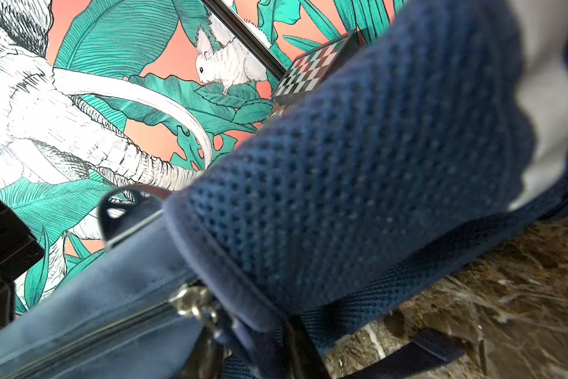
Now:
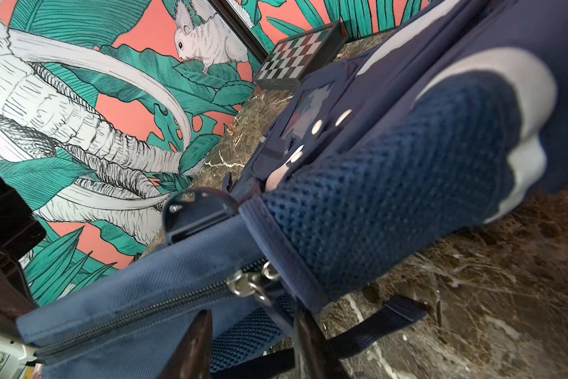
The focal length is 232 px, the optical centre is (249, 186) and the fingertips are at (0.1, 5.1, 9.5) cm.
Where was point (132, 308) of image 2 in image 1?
[71, 335]
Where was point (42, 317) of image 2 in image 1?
out of view
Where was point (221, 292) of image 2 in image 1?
[169, 312]
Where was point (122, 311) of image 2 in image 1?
[61, 339]
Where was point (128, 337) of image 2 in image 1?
[77, 371]
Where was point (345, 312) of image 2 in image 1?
[364, 346]
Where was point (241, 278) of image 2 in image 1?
[188, 294]
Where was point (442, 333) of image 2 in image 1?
out of view
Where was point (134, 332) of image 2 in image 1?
[83, 364]
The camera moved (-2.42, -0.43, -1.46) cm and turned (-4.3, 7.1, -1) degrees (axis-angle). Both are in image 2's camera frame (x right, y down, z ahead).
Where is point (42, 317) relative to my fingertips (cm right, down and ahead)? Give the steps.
Same point in image 1: out of view, so can't triangulate
Depth: about 10.0 cm
Right of the camera: about -9.0 cm
Down from the camera: about 5.3 cm
From the fingertips = (right, down, depth) - fingertips = (-9.0, 5.3, 10.0) - (0.1, 5.1, 9.5) = (-9.1, 0.2, 0.5) cm
Between the fingers? no
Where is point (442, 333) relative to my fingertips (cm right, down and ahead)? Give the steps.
Same point in image 1: out of view, so can't triangulate
Depth: about 16.4 cm
Right of the camera: about 13.7 cm
Down from the camera: about 9.7 cm
From the fingertips = (right, down, depth) - fingertips = (13.7, 9.7, 16.4) - (0.1, 5.1, 9.5) = (13.6, 4.6, 6.9) cm
Between the fingers? no
